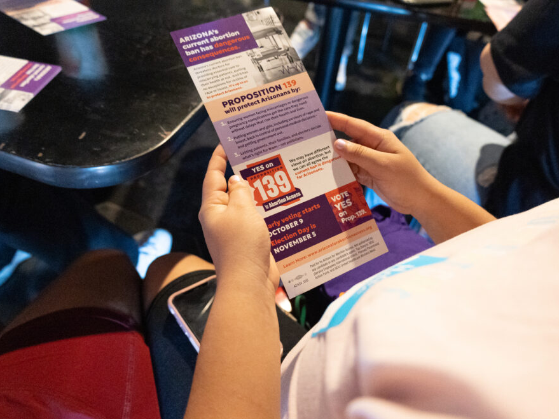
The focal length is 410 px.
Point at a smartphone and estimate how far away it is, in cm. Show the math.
Position in the image: (193, 308)
Endpoints: (189, 341), (200, 280)
Span in pixels = √((200 − 189)² + (341 − 280)²) = 62 px
Actual span ≈ 7.0 cm
Distance from the camera = focal length × actual span ÷ span in pixels = 410 × 7.0 ÷ 62 = 46.3 cm
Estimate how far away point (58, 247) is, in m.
0.651
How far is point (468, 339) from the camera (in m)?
0.242
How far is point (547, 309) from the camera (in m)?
0.240
